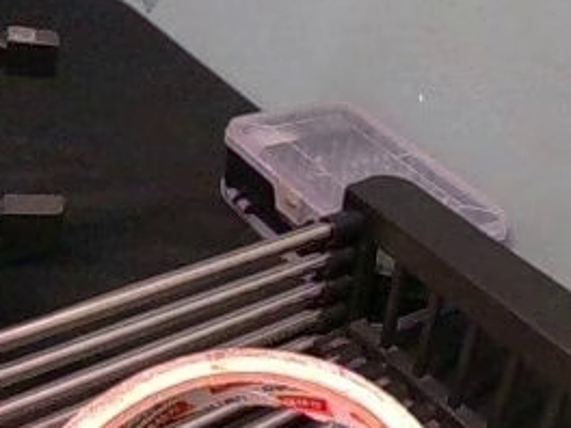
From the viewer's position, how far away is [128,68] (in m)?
0.687

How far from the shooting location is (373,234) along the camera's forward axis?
1.220ft

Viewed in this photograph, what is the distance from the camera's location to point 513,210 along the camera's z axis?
1.487 feet

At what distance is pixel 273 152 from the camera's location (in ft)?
1.583

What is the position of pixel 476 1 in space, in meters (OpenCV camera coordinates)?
(0.101, -0.113, 0.445)

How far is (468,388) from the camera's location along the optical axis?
0.352 metres

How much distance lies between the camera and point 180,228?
1.631 ft

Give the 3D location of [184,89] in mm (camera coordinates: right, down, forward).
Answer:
(-72, -92, 661)

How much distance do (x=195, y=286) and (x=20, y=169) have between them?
0.754ft

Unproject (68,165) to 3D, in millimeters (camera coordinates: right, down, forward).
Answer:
(-130, -29, 548)

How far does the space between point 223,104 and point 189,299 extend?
319 mm

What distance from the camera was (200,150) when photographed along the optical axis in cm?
58.0

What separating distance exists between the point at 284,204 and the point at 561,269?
0.151 meters

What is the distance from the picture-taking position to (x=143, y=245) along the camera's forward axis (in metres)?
0.482

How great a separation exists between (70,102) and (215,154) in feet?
0.385

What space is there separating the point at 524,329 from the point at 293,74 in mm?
349

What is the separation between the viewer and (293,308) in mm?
381
